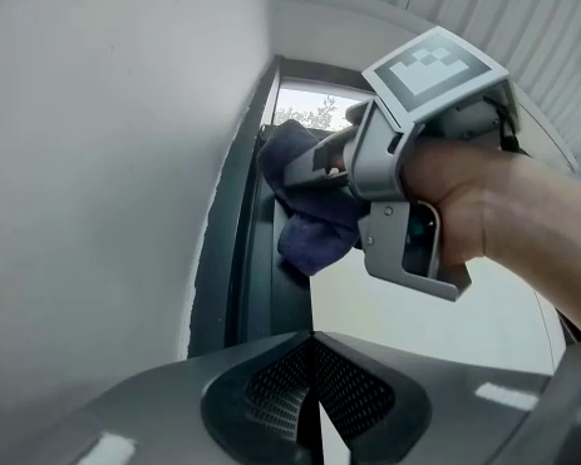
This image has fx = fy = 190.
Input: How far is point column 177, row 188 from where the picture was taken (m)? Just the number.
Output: 0.132
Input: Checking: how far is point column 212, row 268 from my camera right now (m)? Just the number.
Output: 0.148
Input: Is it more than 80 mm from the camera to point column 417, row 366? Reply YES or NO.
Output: NO
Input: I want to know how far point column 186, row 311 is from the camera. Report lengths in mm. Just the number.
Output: 128
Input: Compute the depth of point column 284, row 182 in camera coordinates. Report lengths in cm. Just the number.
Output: 18.8
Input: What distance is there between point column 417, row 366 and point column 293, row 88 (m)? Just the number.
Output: 1.072
